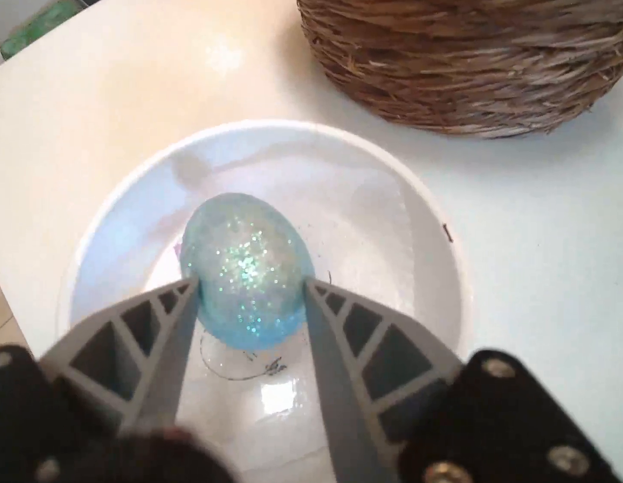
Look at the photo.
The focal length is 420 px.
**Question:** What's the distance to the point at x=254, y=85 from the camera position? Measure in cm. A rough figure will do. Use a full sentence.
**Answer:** In camera coordinates, the point at x=254, y=85 has a depth of 25 cm.

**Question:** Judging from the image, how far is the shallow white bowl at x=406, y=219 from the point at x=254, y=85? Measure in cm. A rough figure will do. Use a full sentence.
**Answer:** The real-world distance between the shallow white bowl at x=406, y=219 and the point at x=254, y=85 is approximately 15 cm.

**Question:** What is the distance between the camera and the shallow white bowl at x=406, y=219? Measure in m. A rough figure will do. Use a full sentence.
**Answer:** Seen from the camera, the shallow white bowl at x=406, y=219 lies at a depth of 0.16 m.

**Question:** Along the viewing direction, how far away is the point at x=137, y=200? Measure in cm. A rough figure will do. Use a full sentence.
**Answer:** The point at x=137, y=200 is at a depth of 16 cm.

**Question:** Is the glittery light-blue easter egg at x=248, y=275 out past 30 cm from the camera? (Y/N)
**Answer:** N

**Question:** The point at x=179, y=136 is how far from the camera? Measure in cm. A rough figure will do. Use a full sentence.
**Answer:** Along the camera's viewing axis, the point at x=179, y=136 is 23 cm out.

